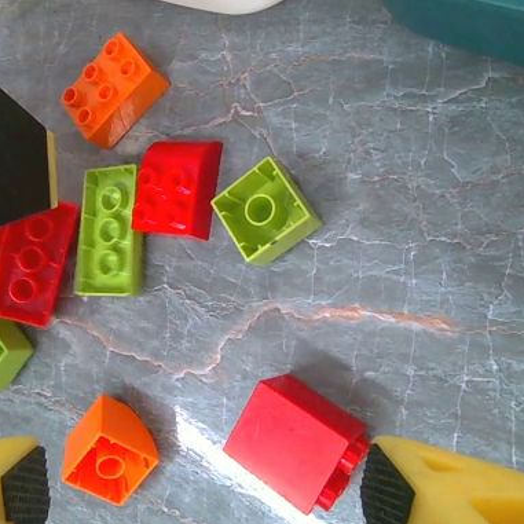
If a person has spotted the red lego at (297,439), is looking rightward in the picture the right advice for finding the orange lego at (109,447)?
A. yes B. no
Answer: B.
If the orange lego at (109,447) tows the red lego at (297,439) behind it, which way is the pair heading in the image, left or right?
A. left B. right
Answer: A.
